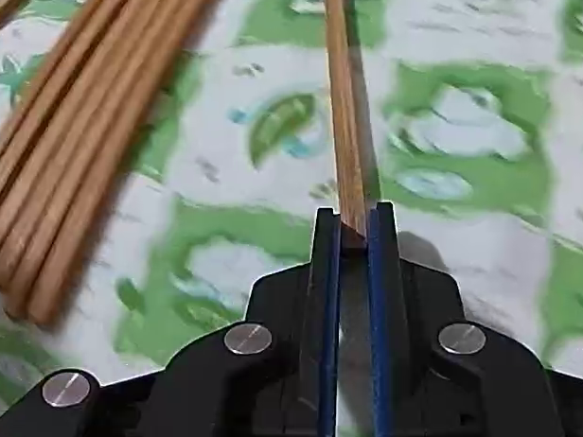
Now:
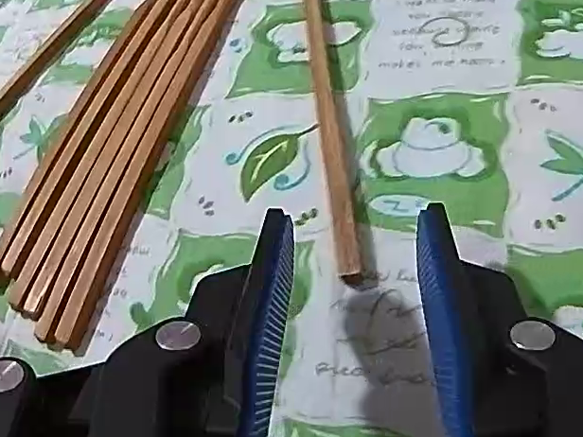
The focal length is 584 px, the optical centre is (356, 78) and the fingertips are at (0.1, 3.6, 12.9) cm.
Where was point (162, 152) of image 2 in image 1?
[155, 104]
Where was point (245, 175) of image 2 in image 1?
[254, 137]
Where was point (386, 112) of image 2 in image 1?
[416, 77]
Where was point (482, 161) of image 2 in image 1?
[523, 141]
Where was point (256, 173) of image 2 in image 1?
[267, 136]
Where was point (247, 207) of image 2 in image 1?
[257, 176]
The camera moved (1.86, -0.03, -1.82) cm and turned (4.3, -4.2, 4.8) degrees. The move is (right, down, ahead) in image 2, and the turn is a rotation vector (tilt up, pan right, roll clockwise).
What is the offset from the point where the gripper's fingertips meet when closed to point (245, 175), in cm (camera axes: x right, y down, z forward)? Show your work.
In image 1: (254, 137)
Lens distortion: small
With the camera's turn undone = (254, 137) rotated by (-4.3, 4.2, -4.8) degrees = (304, 187)
Parallax in x = 304 − 245 = 59 px
Pixels from centre = 304 − 356 = -52 px
Depth = (focal length × move right − pixels from centre × move ahead) / parallax = (584 × 1.86 − (-52) × (-1.82)) / 59 = (1086.24 − 94.64) / 59 = 991.6 / 59 = 16.8 cm
Right of the camera = (x − centre x) × depth / focal length = (245 − 356) × 16.8 / 584 = -3.2 cm
Down from the camera = (y − centre y) × depth / focal length = (175 − 78) × 16.8 / 584 = 2.8 cm
From the fingertips = (right, down, depth) − fingertips = (-3.2, 2.8, 16.8) − (0.1, 3.6, 12.9) = (-3.3, -0.8, 3.9) cm
Between the fingers? no
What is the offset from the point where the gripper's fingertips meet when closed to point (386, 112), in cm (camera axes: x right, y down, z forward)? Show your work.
In image 1: (416, 77)
Lens distortion: small
With the camera's turn undone = (416, 77) rotated by (-4.3, 4.2, -4.8) degrees = (461, 114)
Parallax in x = 461 − 386 = 75 px
Pixels from centre = 461 − 356 = 105 px
Depth = (focal length × move right − pixels from centre × move ahead) / parallax = (584 × 1.86 − 105 × (-1.82)) / 75 = (1086.24 − (-191.1)) / 75 = 1277.34 / 75 = 17.0 cm
Right of the camera = (x − centre x) × depth / focal length = (386 − 356) × 17.0 / 584 = 0.9 cm
Down from the camera = (y − centre y) × depth / focal length = (112 − 78) × 17.0 / 584 = 1.0 cm
From the fingertips = (right, down, depth) − fingertips = (0.9, 1.0, 17.0) − (0.1, 3.6, 12.9) = (0.8, -2.6, 4.1) cm
Between the fingers? no
